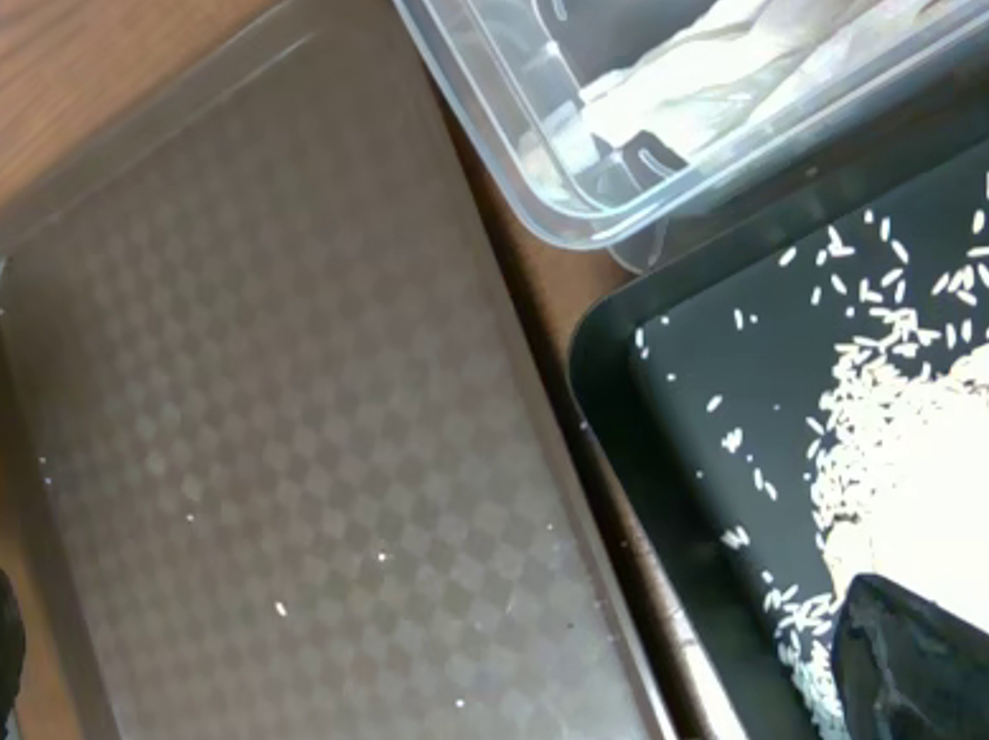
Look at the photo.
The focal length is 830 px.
Ignoring left-right and up-down, how far ahead of the fingers along the approach axis is the black tray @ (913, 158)?

16.6 centimetres

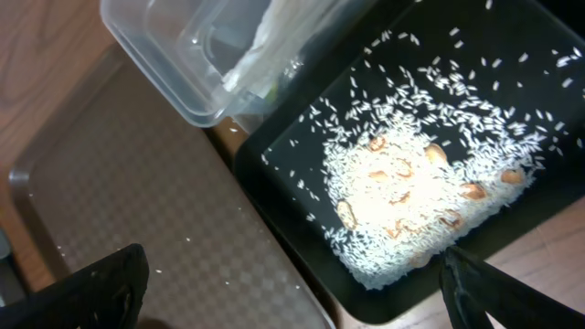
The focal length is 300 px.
Ignoring left-right and up-down, how far ahead of the fingers along the approach axis is the black tray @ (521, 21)?

16.9 centimetres

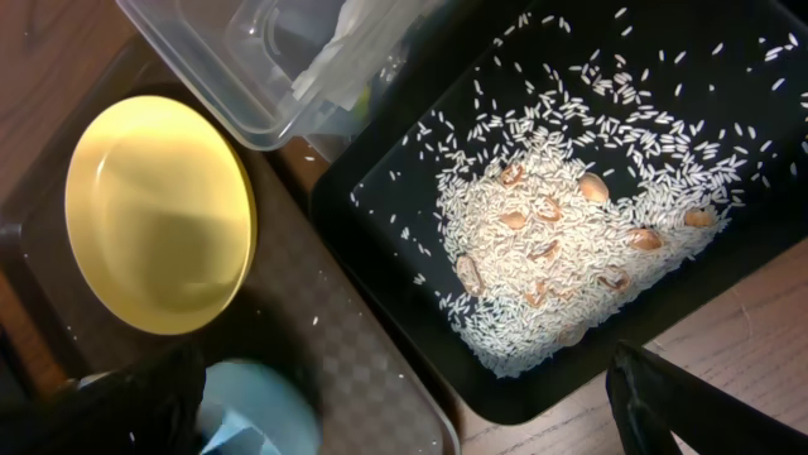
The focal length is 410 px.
Ignoring left-right and up-down, how far ahead of the fingers along the approach axis is the black tray @ (770, 223)?

12.2 centimetres

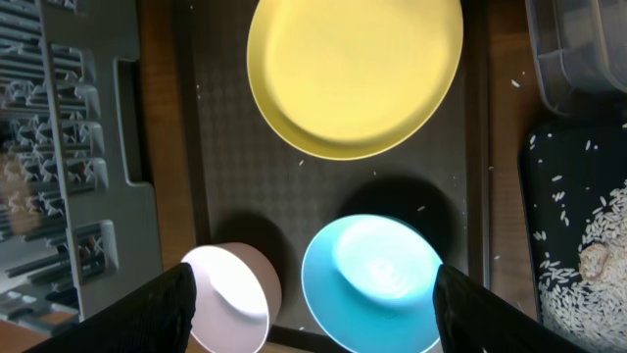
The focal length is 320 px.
Ignoring left-right and up-down, how far ahead of the fingers along the approach axis is the black tray @ (277, 196)?

21.6 centimetres

